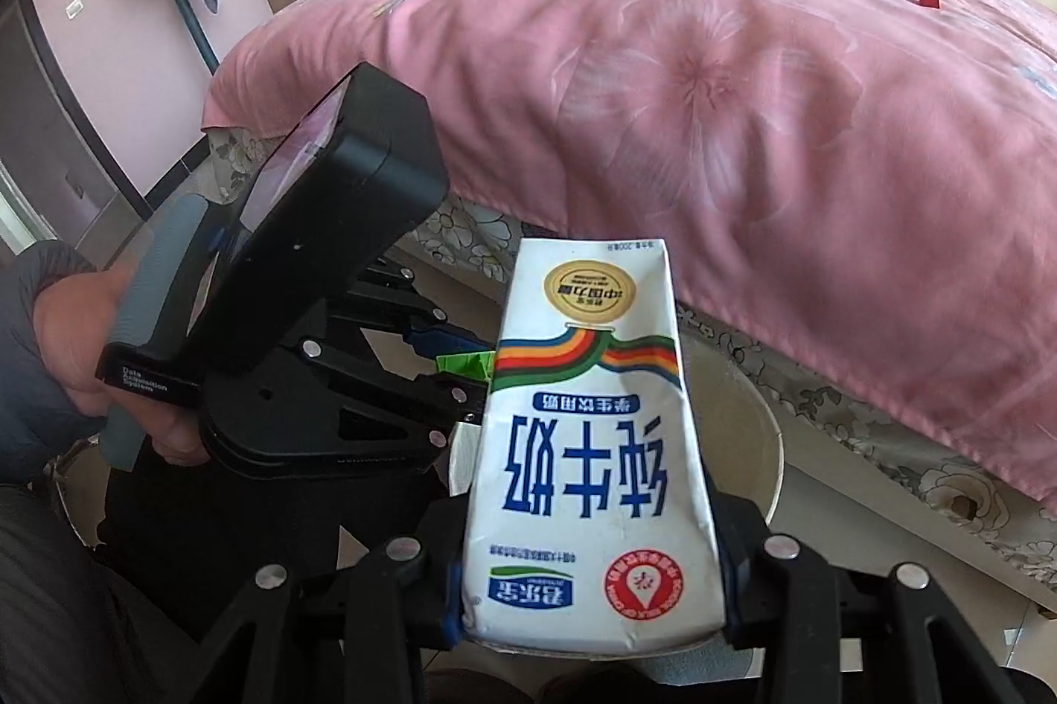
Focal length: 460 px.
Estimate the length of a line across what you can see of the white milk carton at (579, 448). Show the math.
Actual span: about 4.6 cm
Opposite edges: (480, 448), (697, 448)
Apparent span = 697 - 480 = 217 px
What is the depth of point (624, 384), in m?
0.107
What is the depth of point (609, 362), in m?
0.112
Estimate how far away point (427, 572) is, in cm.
7.2
